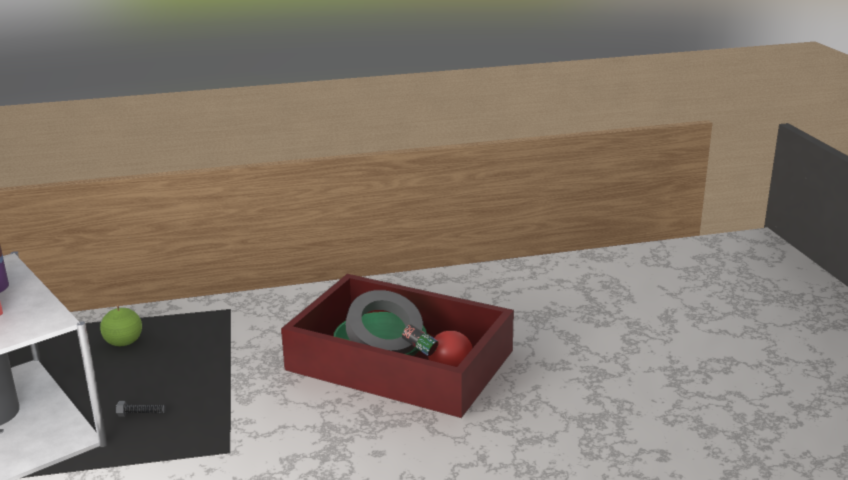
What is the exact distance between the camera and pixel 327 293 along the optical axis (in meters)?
1.583

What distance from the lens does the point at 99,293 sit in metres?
2.002

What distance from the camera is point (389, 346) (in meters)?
1.463

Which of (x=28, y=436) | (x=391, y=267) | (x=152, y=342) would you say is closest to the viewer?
(x=28, y=436)

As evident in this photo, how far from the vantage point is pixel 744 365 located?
4.951 ft

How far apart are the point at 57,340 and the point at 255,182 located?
1.757 ft

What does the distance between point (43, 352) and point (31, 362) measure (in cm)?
4.0

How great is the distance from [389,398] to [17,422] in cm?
53.0

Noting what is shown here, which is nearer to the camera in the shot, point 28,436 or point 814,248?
point 28,436

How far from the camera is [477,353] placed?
1411mm

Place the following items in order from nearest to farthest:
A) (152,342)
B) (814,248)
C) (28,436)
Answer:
1. (28,436)
2. (152,342)
3. (814,248)

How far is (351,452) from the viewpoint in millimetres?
1329

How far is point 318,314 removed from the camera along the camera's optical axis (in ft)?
5.106

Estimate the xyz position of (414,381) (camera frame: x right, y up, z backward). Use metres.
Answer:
(-0.014, -0.203, -1.408)

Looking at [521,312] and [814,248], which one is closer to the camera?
[521,312]

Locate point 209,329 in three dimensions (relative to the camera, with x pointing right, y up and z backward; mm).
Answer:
(-357, -149, -1632)

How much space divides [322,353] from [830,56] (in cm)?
579.2

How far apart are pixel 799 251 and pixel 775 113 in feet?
12.182

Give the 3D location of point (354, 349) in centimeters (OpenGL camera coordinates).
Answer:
(-10.2, -16.0, -143.5)

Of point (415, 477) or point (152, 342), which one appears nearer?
point (415, 477)

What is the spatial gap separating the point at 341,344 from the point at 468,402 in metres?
0.205

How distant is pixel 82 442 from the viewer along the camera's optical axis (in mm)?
1347

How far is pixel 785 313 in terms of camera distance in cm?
165.2
